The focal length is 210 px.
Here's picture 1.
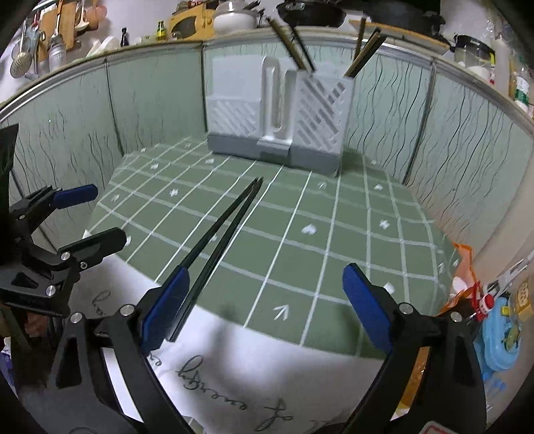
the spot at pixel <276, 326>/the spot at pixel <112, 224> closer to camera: The spot at pixel <276, 326>
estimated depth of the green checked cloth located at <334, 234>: 225 millimetres
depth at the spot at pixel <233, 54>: 624 millimetres
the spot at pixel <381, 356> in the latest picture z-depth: 119 millimetres
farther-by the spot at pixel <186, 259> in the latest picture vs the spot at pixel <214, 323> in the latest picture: 46 millimetres
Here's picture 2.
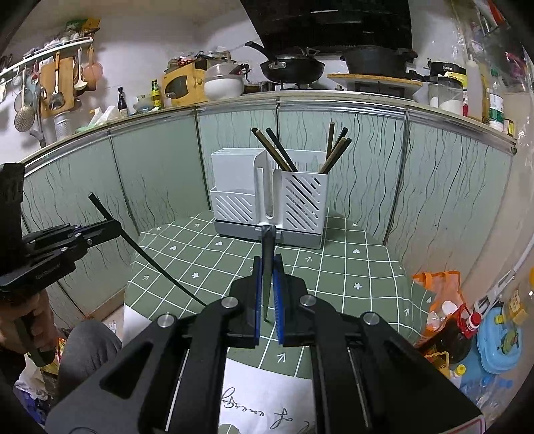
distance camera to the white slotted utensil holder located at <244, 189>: 414 millimetres
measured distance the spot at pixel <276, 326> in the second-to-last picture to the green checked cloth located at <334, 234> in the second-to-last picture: 124 millimetres
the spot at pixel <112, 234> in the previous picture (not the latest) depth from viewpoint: 111 millimetres
